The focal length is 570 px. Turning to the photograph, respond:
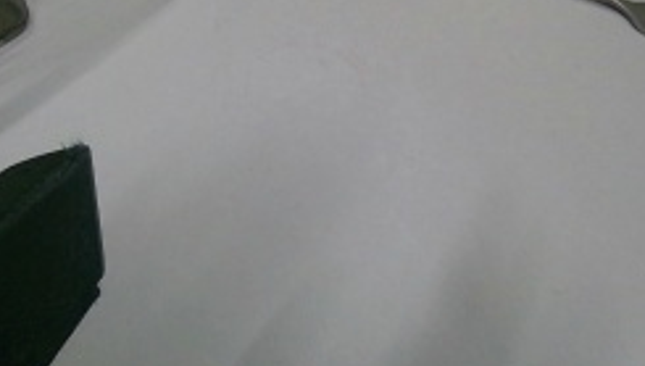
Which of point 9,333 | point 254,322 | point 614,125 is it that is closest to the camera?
point 9,333

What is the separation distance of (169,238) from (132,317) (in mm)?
22

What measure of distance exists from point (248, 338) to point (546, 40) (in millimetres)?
155

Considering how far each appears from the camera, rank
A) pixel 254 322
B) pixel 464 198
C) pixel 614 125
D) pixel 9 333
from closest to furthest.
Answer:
1. pixel 9 333
2. pixel 254 322
3. pixel 464 198
4. pixel 614 125

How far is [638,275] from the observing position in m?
0.161

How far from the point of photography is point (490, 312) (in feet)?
0.497

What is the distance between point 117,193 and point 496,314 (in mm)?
108

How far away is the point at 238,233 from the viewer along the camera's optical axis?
158 millimetres

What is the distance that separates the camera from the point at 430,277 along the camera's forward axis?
0.155 m

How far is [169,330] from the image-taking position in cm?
14.2

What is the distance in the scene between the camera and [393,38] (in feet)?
0.680

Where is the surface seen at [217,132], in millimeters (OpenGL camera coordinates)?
(-32, 16, -176)

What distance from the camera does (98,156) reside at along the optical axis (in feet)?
0.551

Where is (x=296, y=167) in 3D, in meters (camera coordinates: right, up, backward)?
(-0.008, 0.005, -0.172)

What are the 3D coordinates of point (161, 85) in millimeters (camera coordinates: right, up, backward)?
(-52, 32, -185)

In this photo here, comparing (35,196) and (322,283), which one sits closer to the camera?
(35,196)

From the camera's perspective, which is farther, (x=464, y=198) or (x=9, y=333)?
(x=464, y=198)

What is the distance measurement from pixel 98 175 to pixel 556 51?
166 millimetres

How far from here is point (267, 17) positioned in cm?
20.8

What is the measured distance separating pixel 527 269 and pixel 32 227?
0.129m

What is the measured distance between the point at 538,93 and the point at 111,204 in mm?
144

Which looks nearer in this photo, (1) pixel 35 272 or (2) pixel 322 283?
(1) pixel 35 272

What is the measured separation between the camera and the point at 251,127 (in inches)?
7.02
